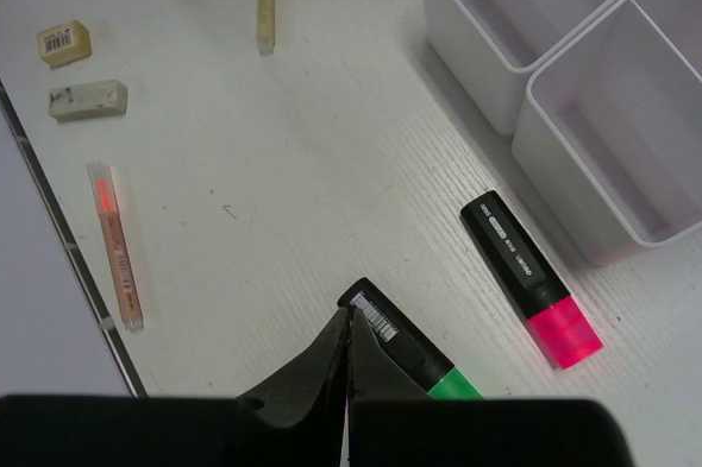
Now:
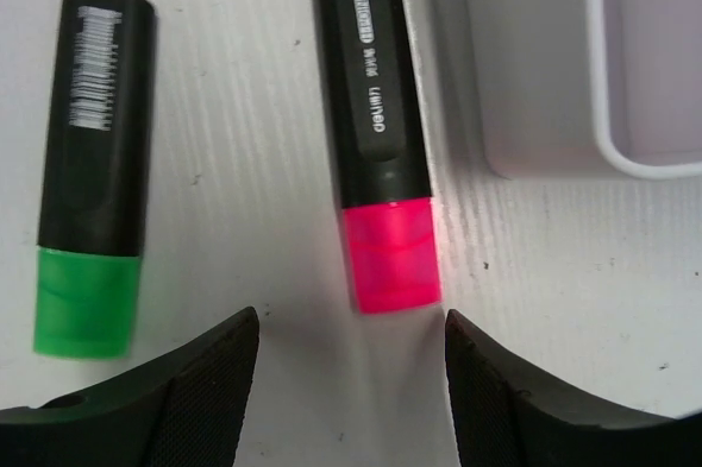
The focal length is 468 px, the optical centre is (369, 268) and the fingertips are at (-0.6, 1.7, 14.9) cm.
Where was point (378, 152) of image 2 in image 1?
[534, 284]
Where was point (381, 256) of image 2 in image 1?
[558, 336]
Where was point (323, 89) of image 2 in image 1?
[489, 266]
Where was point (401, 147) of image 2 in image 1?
[543, 277]
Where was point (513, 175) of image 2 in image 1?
[606, 263]
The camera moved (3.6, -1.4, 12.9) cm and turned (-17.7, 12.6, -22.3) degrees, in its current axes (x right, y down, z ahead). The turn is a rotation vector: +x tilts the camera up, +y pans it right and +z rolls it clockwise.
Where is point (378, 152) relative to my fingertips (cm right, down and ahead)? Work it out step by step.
Match in image 1: (534, 284)
Lens distortion: small
Corrected for the turn = (534, 284) rotated by (17.7, -12.6, 22.3) degrees = (439, 183)
Parallax in x = 439 - 378 = 61 px
Pixels from centre = 439 - 369 = 70 px
Depth = (focal length · move right - pixels from centre · move ahead) / parallax = (468 · 3.6 - 70 · 12.9) / 61 = (1684.8 - 903) / 61 = 781.8 / 61 = 12.8 cm
Right of the camera = (x - centre x) · depth / focal length = (378 - 369) · 12.8 / 468 = 0.2 cm
Down from the camera = (y - centre y) · depth / focal length = (152 - 268) · 12.8 / 468 = -3.2 cm
From the fingertips = (right, down, depth) - fingertips = (0.2, -3.2, 12.8) - (-0.6, 1.7, 14.9) = (0.8, -4.9, -2.1) cm
Would the fingertips close on that exact spot? no
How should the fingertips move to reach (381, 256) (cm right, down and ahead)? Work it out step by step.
Match in image 1: (558, 336)
Lens distortion: small
Corrected for the turn = (558, 336) rotated by (17.7, -12.6, 22.3) degrees = (437, 237)
Parallax in x = 437 - 381 = 56 px
Pixels from centre = 437 - 369 = 68 px
Depth = (focal length · move right - pixels from centre · move ahead) / parallax = (468 · 3.6 - 68 · 12.9) / 56 = (1684.8 - 877.2) / 56 = 807.6 / 56 = 14.4 cm
Right of the camera = (x - centre x) · depth / focal length = (381 - 369) · 14.4 / 468 = 0.4 cm
Down from the camera = (y - centre y) · depth / focal length = (256 - 268) · 14.4 / 468 = -0.4 cm
From the fingertips = (right, down, depth) - fingertips = (0.4, -0.4, 14.4) - (-0.6, 1.7, 14.9) = (1.0, -2.1, -0.5) cm
Would the fingertips close on that exact spot? maybe
